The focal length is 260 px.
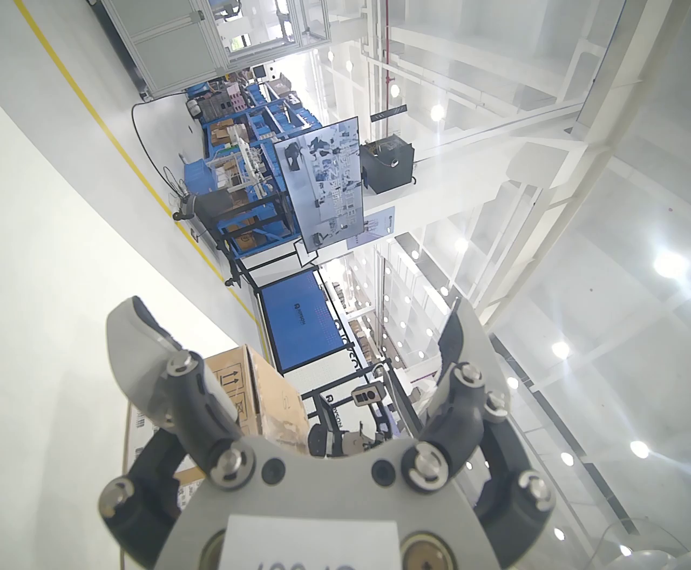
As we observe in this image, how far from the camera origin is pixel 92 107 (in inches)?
61.05

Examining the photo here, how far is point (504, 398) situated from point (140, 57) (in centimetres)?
359.1

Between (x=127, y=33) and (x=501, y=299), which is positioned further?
(x=501, y=299)

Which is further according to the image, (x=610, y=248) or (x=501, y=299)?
(x=501, y=299)

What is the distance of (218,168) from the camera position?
353.6 centimetres

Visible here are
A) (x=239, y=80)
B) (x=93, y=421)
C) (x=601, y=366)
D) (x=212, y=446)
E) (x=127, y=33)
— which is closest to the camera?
(x=212, y=446)

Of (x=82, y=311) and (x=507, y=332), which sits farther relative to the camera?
(x=507, y=332)

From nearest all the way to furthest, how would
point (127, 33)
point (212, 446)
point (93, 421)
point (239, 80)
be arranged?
point (212, 446), point (93, 421), point (127, 33), point (239, 80)

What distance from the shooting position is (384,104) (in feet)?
15.420

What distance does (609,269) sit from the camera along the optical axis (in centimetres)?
363.5

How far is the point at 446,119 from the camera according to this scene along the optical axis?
14.134 ft

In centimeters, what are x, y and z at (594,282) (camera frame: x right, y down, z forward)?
(412.9, -11.2, 378.3)

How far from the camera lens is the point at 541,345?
14.651 feet

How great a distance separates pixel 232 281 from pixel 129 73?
2.313 meters

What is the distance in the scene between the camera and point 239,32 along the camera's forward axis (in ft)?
9.791

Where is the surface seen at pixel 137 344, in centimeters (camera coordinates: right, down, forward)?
(-6.4, 1.8, 8.4)

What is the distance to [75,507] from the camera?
199 millimetres

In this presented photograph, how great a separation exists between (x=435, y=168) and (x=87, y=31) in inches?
162.12

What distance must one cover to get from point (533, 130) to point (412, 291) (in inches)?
135.52

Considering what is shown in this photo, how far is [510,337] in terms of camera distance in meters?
4.986

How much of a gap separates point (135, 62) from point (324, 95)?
404.0cm

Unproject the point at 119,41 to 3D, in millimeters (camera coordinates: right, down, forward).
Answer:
(-2075, -2443, 2250)

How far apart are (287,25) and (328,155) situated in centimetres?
188.2
